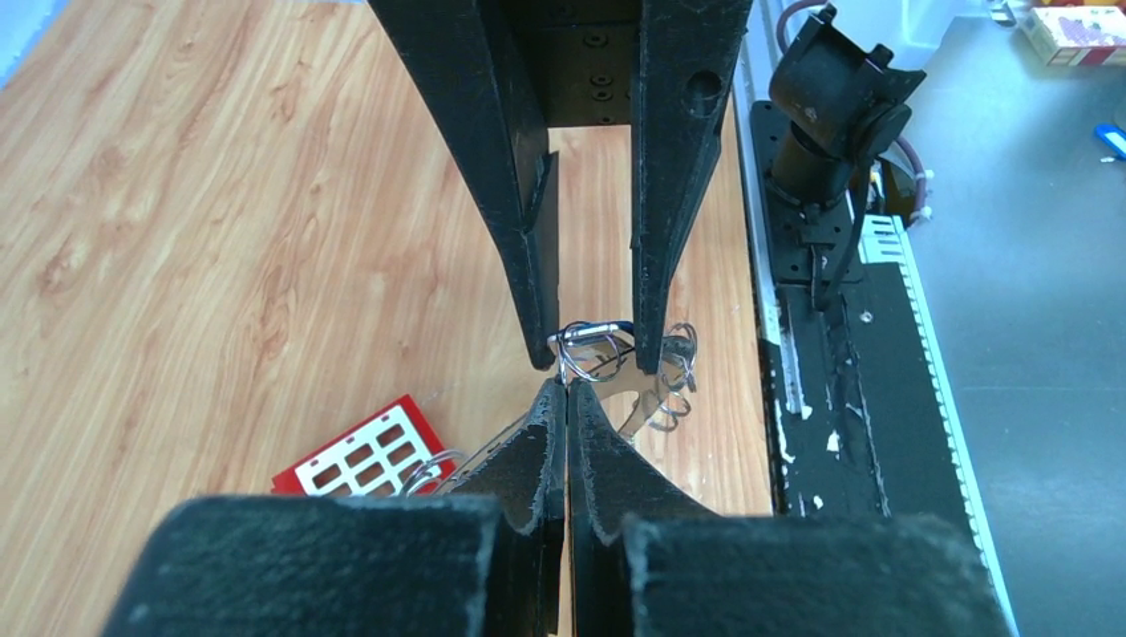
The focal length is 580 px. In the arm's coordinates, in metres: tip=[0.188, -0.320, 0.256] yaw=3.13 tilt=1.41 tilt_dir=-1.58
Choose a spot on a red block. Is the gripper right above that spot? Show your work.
Red block: pixel (364, 453)
Where the gripper would land: (582, 541)
Gap right in the picture ≈ -0.135 m
Gap up in the picture ≈ 0.045 m
Picture right, in the arm's axes = (cos(yaw), sin(yaw)) = (cos(3.13), sin(3.13)) = (-1.000, 0.012)
Picture up, in the arm's axes = (-sin(yaw), cos(yaw)) = (-0.012, -1.000)
Move = gap right · picture right + gap up · picture up = -0.135 · (-1.000, 0.012) + 0.045 · (-0.012, -1.000) = (0.134, -0.047) m
New position = tip + move = (0.188, -0.320) + (0.134, -0.047) = (0.322, -0.367) m
Length of the move = √(0.134² + (-0.047)²) = 0.142 m
Lined up (within 0.02 m)? 0.142 ≥ 0.02, so no
